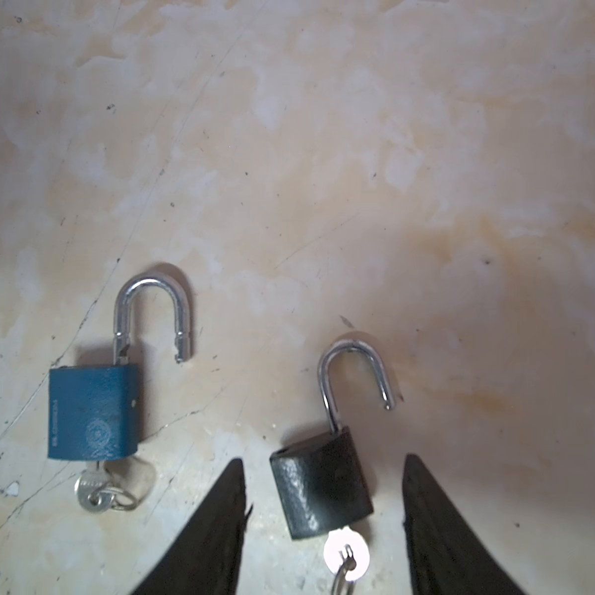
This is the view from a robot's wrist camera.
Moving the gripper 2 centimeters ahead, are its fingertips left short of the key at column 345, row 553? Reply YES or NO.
NO
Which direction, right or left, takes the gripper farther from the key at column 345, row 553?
left
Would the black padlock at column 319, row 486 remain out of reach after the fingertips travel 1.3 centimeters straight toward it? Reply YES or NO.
YES
